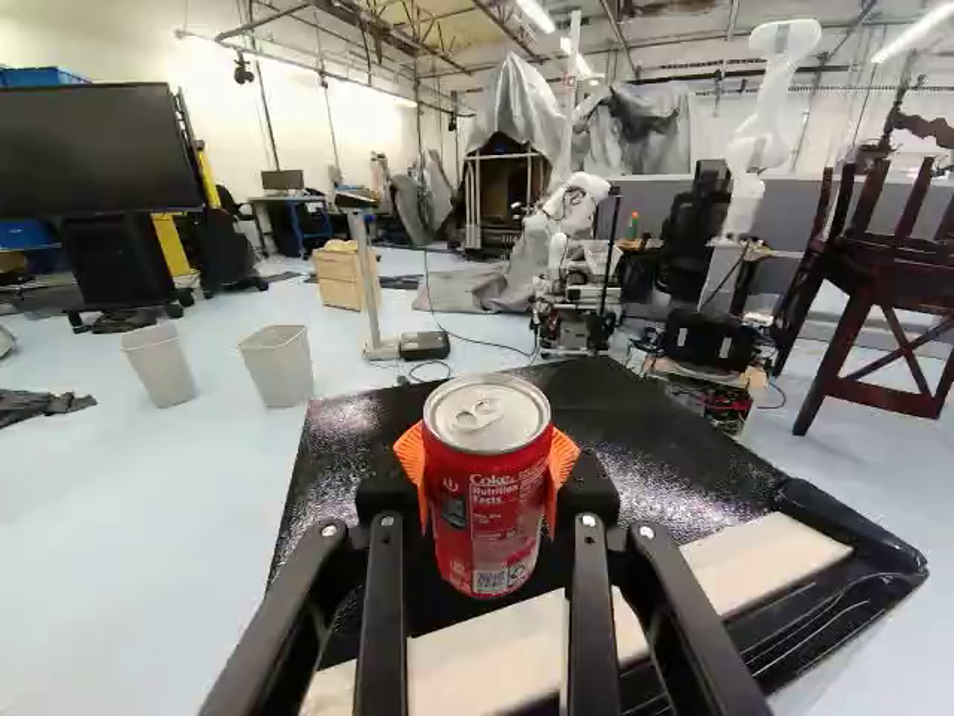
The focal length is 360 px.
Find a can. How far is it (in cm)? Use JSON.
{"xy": [488, 428], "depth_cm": 14.4}
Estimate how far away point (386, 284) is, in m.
4.538
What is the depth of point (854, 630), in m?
0.240
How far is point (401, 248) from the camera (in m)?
6.970
